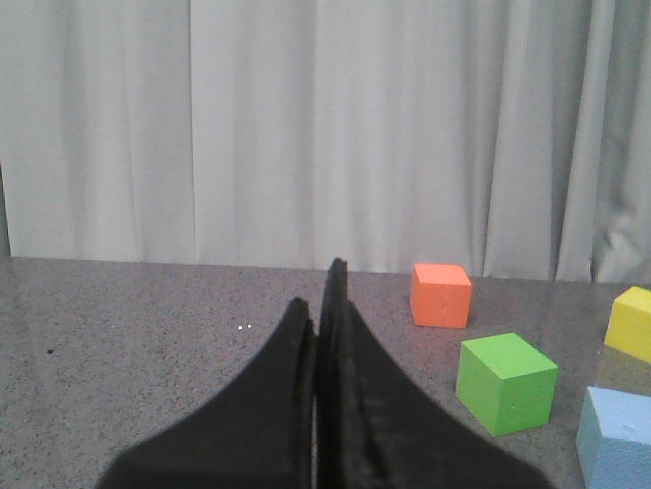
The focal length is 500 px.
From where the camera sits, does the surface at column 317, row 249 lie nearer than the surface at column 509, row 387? no
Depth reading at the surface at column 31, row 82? 717 mm
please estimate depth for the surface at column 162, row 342 570 mm
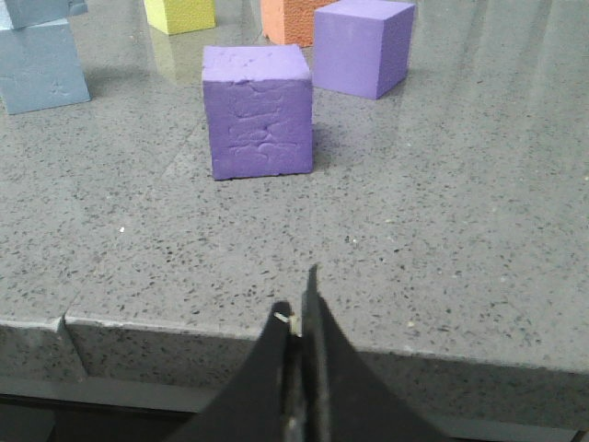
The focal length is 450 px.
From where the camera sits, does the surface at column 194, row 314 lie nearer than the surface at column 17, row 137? yes
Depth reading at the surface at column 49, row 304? 189 mm
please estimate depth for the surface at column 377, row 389 75 mm
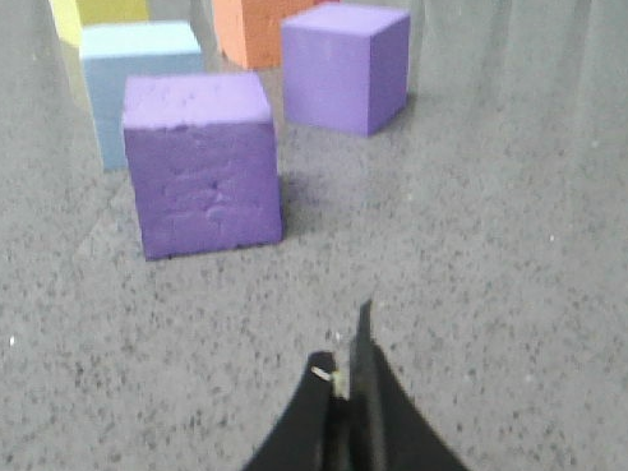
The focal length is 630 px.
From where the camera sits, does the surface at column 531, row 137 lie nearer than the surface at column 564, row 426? no
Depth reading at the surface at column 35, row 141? 383 mm
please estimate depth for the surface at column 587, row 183 321 mm
